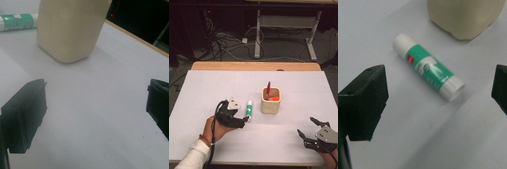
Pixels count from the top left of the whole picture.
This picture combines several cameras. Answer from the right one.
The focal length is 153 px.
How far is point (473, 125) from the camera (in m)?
0.157
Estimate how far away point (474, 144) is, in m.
0.149
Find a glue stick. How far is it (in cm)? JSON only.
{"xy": [429, 66], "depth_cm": 16.1}
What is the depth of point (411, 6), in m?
0.238
